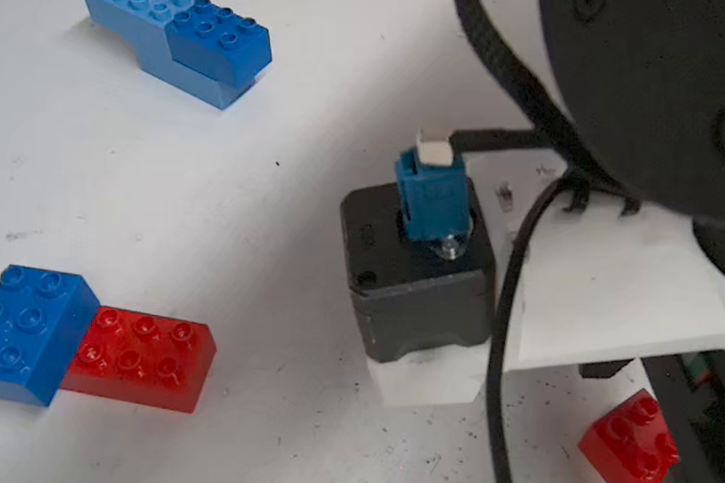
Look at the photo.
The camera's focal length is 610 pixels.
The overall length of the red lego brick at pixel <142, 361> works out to 2 inches.
